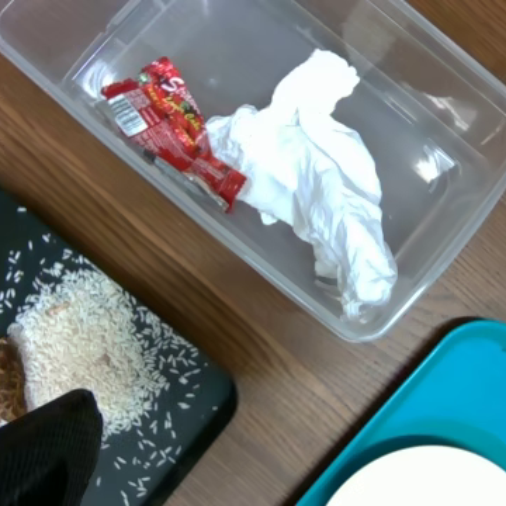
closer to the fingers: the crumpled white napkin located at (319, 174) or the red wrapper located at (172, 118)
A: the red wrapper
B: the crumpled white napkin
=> B
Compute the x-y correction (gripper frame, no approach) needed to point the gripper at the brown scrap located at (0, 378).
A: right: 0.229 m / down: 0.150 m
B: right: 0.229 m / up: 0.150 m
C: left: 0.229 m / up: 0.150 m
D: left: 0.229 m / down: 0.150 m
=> D
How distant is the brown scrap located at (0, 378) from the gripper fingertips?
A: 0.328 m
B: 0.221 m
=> A
